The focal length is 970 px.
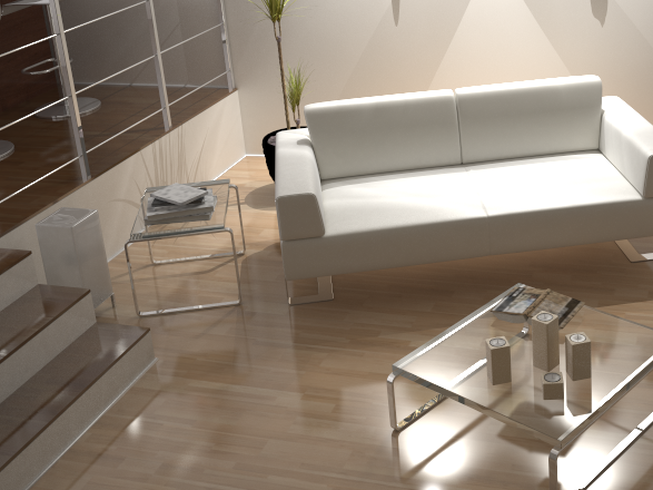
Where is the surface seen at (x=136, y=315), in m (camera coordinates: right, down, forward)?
(-0.84, 0.30, 4.50)

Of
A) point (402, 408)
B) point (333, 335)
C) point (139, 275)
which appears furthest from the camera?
point (139, 275)

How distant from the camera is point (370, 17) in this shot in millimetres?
5570

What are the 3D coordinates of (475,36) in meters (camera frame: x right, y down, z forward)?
(0.84, -1.18, 5.38)

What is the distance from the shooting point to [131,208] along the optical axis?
520 centimetres

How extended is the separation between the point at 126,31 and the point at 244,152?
107cm

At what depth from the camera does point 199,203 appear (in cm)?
439

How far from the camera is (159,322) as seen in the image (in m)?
4.42

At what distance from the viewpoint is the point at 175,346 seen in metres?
4.21

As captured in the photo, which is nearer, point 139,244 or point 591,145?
point 591,145

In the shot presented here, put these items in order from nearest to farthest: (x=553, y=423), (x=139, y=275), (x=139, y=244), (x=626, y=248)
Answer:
(x=553, y=423) < (x=626, y=248) < (x=139, y=275) < (x=139, y=244)

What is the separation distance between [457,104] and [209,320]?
1524 millimetres

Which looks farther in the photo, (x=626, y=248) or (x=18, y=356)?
(x=626, y=248)

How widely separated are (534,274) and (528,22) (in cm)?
159

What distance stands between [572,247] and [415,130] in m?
0.94

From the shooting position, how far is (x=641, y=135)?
4.27m

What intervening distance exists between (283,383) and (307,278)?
86 centimetres

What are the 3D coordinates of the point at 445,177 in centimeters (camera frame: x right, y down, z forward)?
(56, -31, 453)

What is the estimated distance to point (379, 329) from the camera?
415 cm

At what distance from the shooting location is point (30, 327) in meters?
3.85

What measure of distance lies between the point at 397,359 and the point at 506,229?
0.74 meters

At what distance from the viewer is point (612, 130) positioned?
4.49 metres

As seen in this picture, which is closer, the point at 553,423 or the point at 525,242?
the point at 553,423
